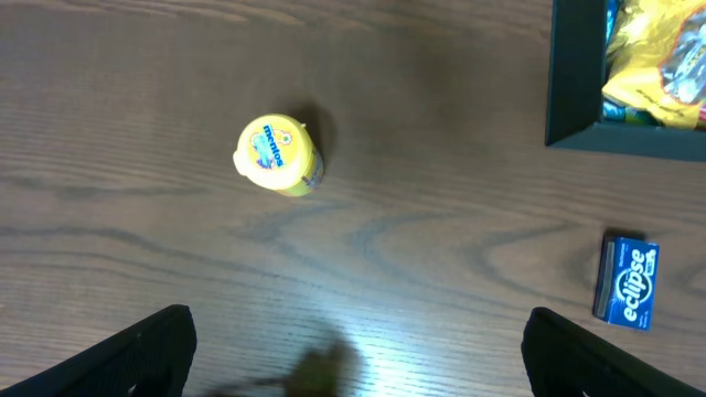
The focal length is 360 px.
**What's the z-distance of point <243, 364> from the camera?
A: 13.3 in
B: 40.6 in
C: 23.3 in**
A

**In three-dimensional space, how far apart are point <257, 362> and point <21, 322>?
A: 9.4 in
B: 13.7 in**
A

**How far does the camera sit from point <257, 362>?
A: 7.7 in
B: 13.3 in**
B

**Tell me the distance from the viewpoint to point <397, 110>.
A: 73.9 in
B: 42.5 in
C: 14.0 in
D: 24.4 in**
C

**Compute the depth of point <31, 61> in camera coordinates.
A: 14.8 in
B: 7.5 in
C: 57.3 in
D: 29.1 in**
A

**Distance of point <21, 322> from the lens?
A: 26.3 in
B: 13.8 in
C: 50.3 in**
B

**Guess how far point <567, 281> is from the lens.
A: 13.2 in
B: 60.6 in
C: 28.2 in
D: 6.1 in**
A

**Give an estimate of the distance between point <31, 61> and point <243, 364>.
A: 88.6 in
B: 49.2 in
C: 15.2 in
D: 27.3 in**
C

